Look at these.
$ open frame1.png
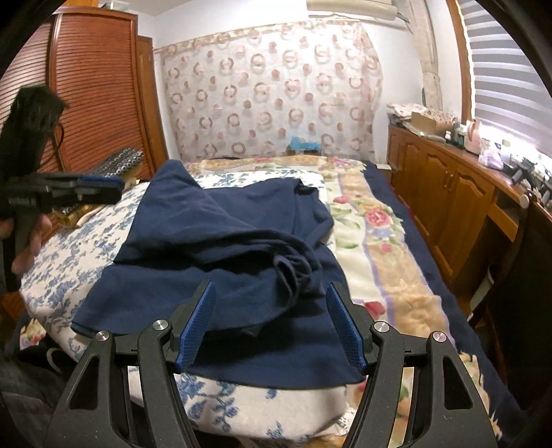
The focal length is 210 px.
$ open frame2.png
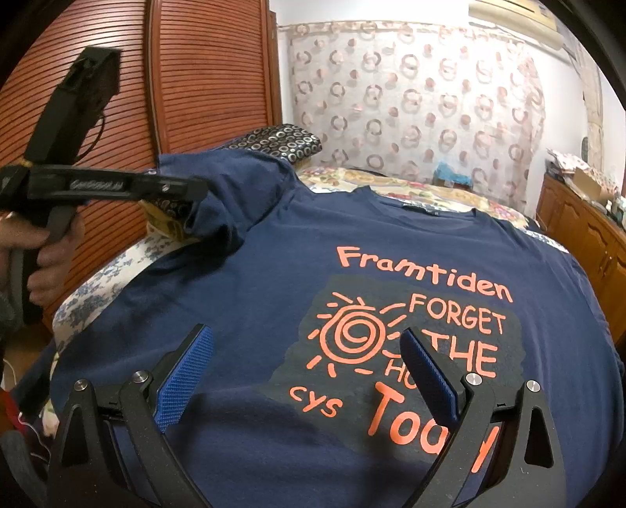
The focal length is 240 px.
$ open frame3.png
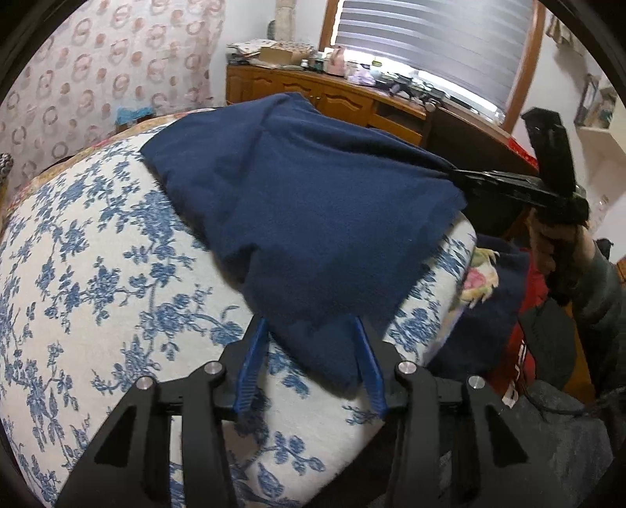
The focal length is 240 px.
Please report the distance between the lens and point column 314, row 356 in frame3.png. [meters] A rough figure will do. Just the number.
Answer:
0.1
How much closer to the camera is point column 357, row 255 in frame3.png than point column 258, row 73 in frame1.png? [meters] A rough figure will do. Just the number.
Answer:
1.5
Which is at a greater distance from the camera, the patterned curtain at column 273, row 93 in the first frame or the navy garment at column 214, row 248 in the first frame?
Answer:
patterned curtain
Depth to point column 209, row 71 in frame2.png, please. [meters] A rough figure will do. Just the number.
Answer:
0.7
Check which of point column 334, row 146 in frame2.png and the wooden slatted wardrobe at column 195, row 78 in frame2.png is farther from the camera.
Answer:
point column 334, row 146 in frame2.png
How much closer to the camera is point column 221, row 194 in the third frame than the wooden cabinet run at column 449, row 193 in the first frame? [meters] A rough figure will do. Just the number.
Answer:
0.7
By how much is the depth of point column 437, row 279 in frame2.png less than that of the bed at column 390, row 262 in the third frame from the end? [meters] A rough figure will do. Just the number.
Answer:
0.3
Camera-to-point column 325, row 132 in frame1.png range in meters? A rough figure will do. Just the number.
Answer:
1.9
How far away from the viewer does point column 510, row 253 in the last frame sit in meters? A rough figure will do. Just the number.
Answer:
0.6
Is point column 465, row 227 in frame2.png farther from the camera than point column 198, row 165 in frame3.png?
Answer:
Yes
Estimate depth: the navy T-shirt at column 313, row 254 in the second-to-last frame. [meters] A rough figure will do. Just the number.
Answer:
0.3
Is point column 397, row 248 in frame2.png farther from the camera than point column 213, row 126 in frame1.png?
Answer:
No
